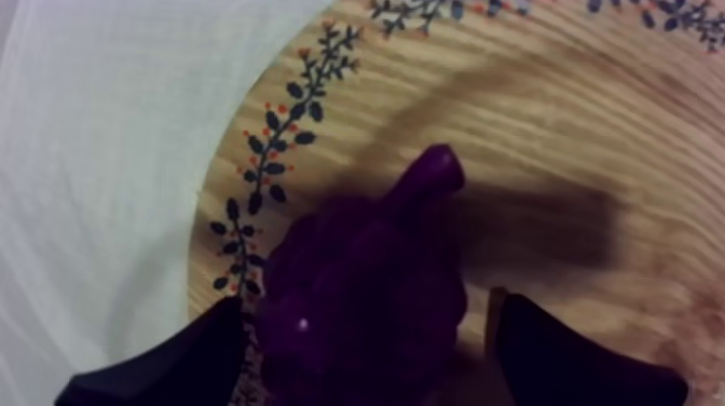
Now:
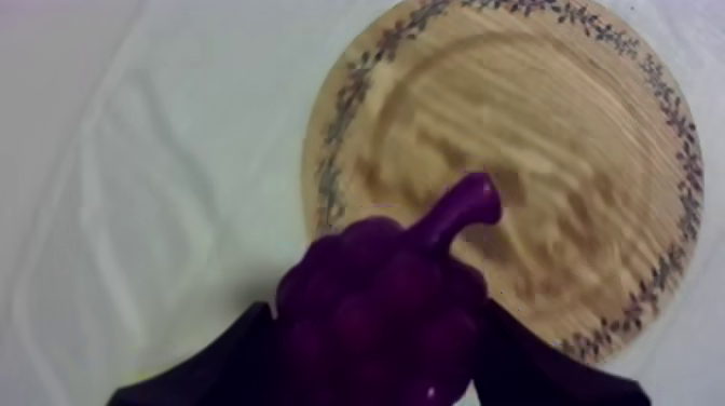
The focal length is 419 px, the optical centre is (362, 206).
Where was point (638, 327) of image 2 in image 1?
out of view
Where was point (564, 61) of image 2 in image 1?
[628, 108]
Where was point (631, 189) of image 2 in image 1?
out of view
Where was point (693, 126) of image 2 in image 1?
out of view
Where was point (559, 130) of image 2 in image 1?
[636, 250]
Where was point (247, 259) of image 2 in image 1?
out of view
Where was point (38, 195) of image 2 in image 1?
out of view
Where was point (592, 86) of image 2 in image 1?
[683, 146]
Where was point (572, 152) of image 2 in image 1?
[660, 282]
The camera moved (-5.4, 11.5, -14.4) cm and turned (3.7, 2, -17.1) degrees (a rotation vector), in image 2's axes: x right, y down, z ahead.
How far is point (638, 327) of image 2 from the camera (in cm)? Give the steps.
In image 1: out of view, so can't triangulate
Depth by eye: about 26.7 cm
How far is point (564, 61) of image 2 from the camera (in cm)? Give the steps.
In image 1: (628, 108)
Lens distortion: too large to triangulate
Depth by eye: about 28.2 cm
